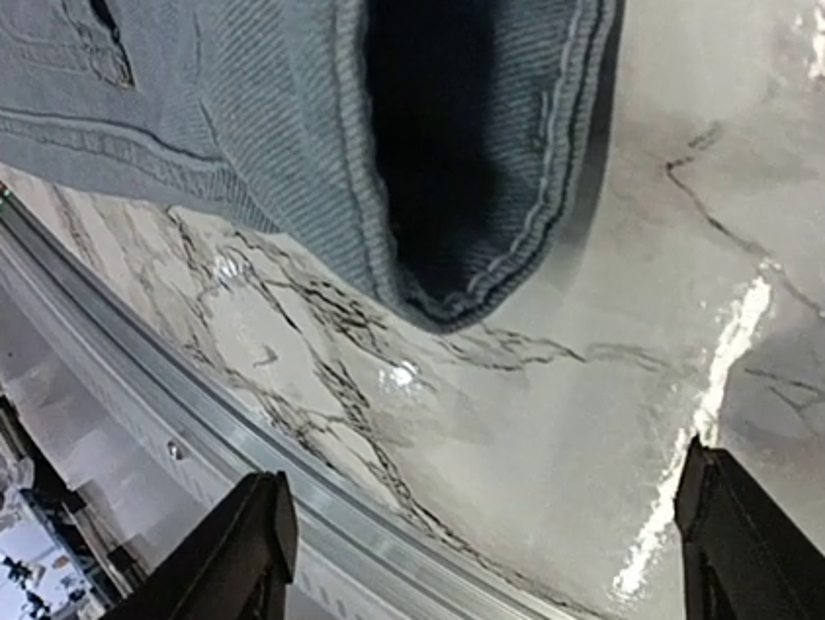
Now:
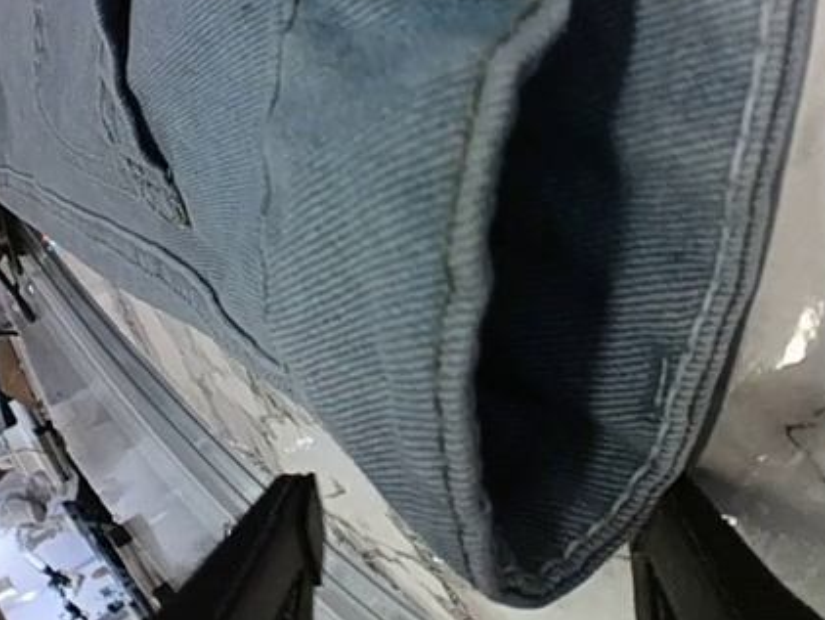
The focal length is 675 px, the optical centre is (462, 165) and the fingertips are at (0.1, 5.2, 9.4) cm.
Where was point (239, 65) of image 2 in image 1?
out of view
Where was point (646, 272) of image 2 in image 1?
[520, 11]
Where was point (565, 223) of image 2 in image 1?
out of view
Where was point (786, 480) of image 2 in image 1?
[674, 223]
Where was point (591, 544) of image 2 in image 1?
[493, 277]
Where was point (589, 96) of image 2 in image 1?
out of view
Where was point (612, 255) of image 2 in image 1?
[493, 3]
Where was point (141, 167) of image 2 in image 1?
[91, 30]
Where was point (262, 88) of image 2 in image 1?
out of view
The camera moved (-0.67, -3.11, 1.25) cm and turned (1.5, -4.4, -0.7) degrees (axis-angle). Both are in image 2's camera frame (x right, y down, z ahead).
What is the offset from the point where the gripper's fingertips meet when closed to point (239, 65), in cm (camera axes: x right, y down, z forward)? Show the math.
In image 1: out of view, so can't triangulate
Depth by eye ~ 10.0 cm
Right of the camera ~ -3.5 cm
Down from the camera ~ -1.6 cm
Offset = (right, down, depth) - fingertips = (-3.5, -1.6, 10.0) - (0.1, 5.2, 9.4) = (-3.6, -6.8, 0.6) cm
Between the fingers? no
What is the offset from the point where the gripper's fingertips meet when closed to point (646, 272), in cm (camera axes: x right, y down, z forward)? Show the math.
In image 1: (520, 11)
Lens distortion: small
Corrected for the turn = (520, 11) rotated by (-1.5, 4.4, 0.7) degrees = (574, 29)
Shift in y = 29 - 272 = -243 px
Pixels from centre = 29 - 165 = -136 px
Depth = (focal length * move down - pixels from centre * move ahead) / shift = (675 * (-3.11) - (-136) * 1.25) / (-243) = (-2099.25 - (-170)) / (-243) = -1929.25 / (-243) = 7.9 cm
Right of the camera = (x - centre x) * depth / focal length = (646 - 462) * 7.9 / 675 = 2.2 cm
Down from the camera = (y - centre y) * depth / focal length = (272 - 165) * 7.9 / 675 = 1.3 cm
Offset = (right, down, depth) - fingertips = (2.2, 1.3, 7.9) - (0.1, 5.2, 9.4) = (2.1, -3.9, -1.5) cm
Between the fingers? no
